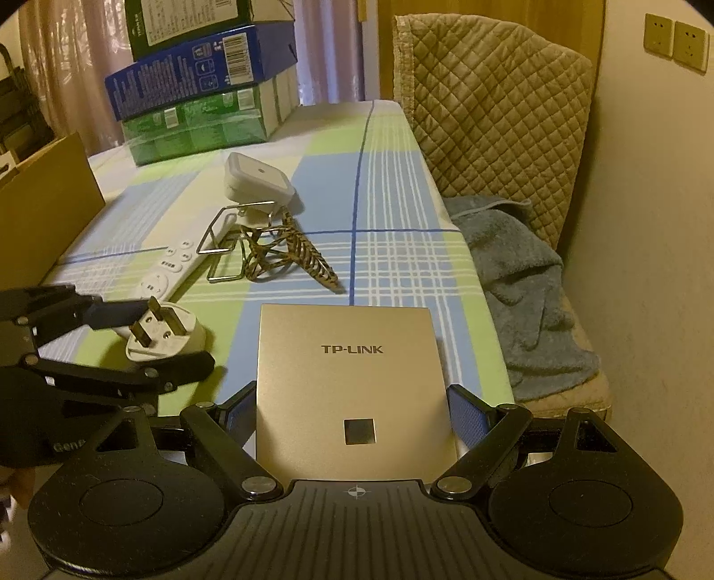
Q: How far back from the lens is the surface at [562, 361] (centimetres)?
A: approx. 50 centimetres
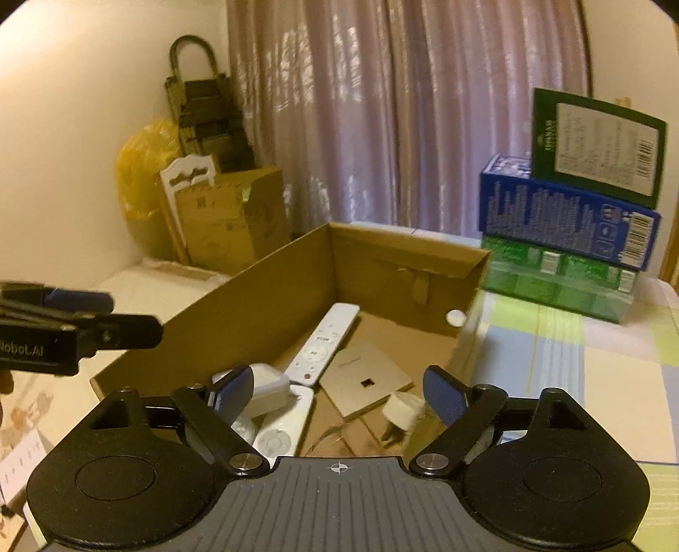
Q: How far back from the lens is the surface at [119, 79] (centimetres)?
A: approx. 103 centimetres
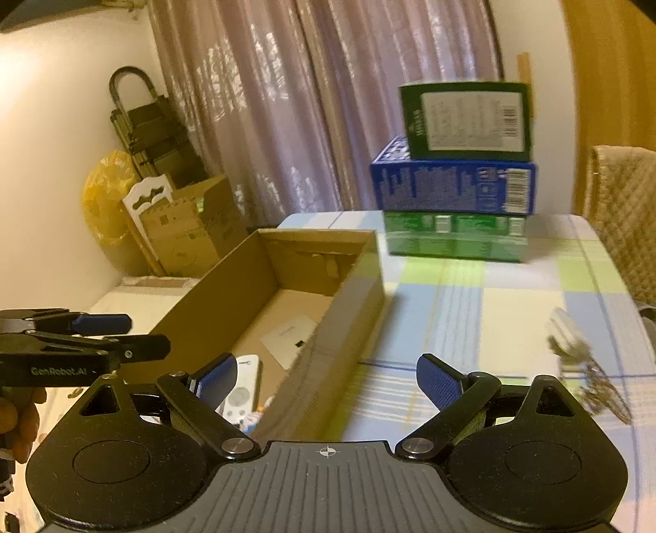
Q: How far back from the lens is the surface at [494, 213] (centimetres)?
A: approx. 45 centimetres
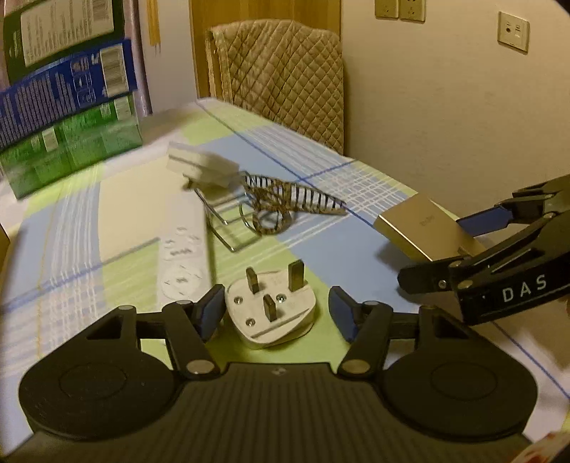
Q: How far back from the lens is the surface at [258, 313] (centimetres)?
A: approx. 14 centimetres
